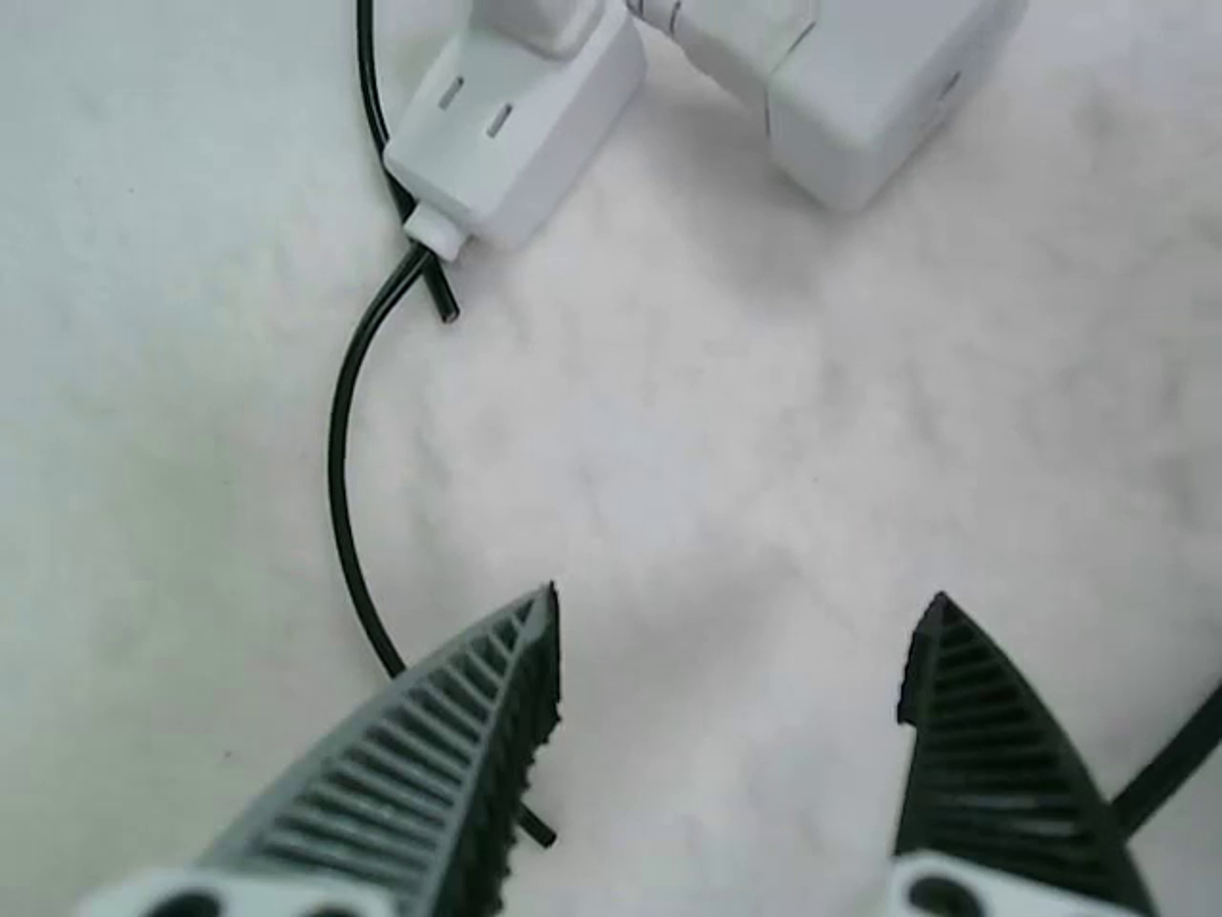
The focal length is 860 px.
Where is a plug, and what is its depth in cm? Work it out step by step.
Pixel: (516, 106)
Edge pixels: (433, 63), (586, 165)
Size in the image = √((586 - 433)² + (165 - 63)²) = 184 px
Physical size ≈ 3.3 cm
Distance = focal length × physical size / size in the image = 860 × 3.3 / 184 = 15.4 cm
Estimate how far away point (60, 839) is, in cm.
17.9
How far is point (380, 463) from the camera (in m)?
0.17
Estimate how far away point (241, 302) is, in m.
0.18
